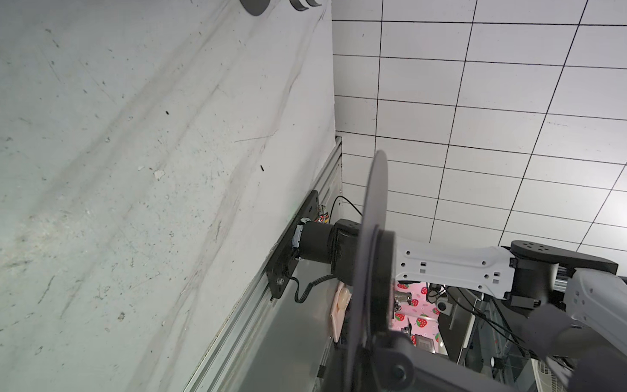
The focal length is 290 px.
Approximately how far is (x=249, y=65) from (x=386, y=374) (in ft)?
1.001

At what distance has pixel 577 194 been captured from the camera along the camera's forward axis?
57.3 centimetres

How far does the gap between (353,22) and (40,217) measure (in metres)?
0.569

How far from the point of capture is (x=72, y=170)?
172 millimetres

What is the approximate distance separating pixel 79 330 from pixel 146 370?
0.077 metres

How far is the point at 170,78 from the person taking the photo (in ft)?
0.735

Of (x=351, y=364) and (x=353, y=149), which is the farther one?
(x=353, y=149)

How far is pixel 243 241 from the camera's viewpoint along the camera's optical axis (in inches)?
14.06

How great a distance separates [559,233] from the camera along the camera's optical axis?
629 millimetres

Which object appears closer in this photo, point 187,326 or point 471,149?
point 187,326

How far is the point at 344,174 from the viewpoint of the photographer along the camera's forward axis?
2.481ft

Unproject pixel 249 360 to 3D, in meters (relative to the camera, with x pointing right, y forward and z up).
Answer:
(-0.087, 0.405, -0.214)

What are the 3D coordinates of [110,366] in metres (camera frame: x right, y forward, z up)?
(-0.139, 0.211, -0.111)

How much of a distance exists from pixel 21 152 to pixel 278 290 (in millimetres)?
357

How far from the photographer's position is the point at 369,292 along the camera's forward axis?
9.6 centimetres

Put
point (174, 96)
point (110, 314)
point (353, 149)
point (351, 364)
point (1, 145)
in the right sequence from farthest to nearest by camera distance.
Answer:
point (353, 149), point (174, 96), point (110, 314), point (1, 145), point (351, 364)

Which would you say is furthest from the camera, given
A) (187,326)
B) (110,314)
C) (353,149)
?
(353,149)

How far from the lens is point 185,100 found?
241mm

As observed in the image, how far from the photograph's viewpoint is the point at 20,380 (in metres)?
0.163

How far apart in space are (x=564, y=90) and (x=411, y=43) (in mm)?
294

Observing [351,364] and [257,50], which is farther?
[257,50]

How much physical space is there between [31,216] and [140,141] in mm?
71

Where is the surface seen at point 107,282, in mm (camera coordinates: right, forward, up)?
(-134, 200, -54)
